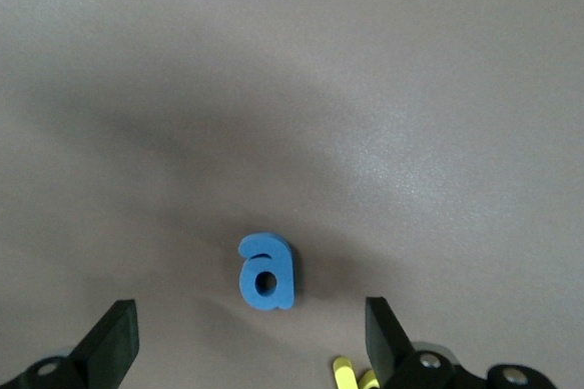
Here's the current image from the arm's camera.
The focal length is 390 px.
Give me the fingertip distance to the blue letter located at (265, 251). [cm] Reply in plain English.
The distance from the fingertips to the blue letter located at (265, 251) is 2.3 cm.
